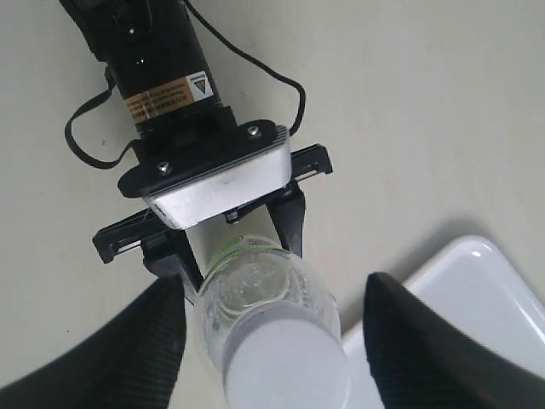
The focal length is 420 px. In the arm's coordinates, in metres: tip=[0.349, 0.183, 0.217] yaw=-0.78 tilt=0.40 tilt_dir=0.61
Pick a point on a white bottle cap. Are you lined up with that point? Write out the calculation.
White bottle cap: at (290, 371)
Where the gripper would land: (262, 273)
Gap right in the image ≈ 0.006 m
Gap up in the image ≈ -0.021 m
Image right, in the arm's axes = (cos(yaw), sin(yaw)) = (cos(-0.78), sin(-0.78)) = (0.711, -0.703)
Image up, in the arm's axes = (-sin(yaw), cos(yaw)) = (0.703, 0.711)
Move = gap right · image right + gap up · image up = 0.006 · (0.711, -0.703) + (-0.021) · (0.703, 0.711) = (-0.010, -0.019) m
Goal = tip + move = (0.349, 0.183) + (-0.010, -0.019) = (0.339, 0.164) m
Distance to move = √((-0.010)² + (-0.019)²) = 0.021 m
Lined up (within 0.02 m)? 0.021 ≥ 0.02, so no
